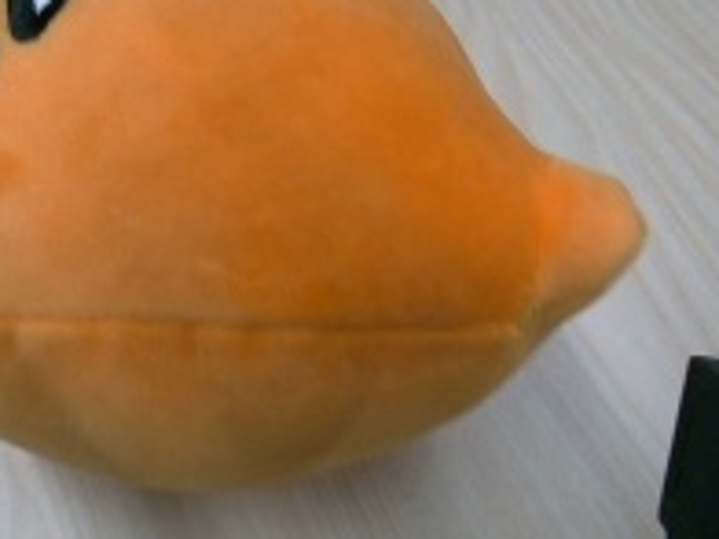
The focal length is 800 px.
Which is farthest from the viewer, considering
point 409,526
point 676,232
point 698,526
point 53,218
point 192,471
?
point 676,232

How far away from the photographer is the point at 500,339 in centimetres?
14.4

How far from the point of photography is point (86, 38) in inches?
4.69

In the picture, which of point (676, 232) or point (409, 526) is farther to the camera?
point (676, 232)

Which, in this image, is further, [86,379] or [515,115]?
[515,115]

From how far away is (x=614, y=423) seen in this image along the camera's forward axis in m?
0.225

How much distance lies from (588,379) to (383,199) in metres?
0.125

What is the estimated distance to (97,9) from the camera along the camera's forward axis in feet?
0.394

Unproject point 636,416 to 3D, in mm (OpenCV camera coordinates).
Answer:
(72, 40, 227)

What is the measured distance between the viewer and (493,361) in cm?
14.7

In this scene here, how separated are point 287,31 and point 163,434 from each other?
69mm

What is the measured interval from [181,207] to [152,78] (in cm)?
2.0

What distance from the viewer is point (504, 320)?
143mm

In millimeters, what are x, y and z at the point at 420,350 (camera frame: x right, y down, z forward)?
(9, 14, 137)

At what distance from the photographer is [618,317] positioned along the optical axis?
9.47 inches

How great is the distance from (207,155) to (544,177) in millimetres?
55

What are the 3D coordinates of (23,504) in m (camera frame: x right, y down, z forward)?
(-0.087, 0.061, 0.193)

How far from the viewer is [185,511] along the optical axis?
0.198m

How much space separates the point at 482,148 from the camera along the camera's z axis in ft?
0.420

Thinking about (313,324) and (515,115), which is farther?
(515,115)

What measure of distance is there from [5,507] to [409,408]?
117 millimetres

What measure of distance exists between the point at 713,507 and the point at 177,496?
0.143 meters

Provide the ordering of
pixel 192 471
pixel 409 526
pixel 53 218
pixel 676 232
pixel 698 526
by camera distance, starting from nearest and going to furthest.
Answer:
1. pixel 698 526
2. pixel 53 218
3. pixel 192 471
4. pixel 409 526
5. pixel 676 232
